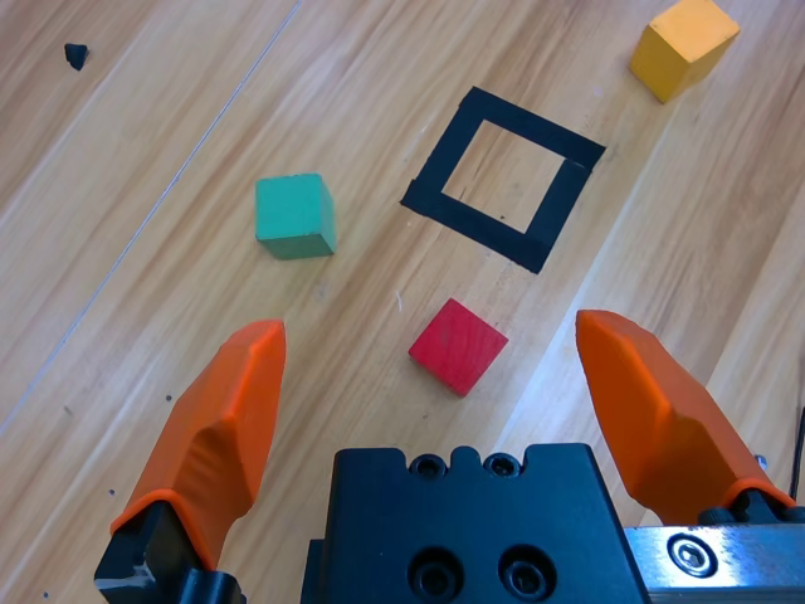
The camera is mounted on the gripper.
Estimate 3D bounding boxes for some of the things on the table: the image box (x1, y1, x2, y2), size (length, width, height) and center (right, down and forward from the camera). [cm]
1. green cube: [255, 174, 336, 259]; [4.4, 4.4, 4.1]; [-6.5, -5.2, 31.9] cm

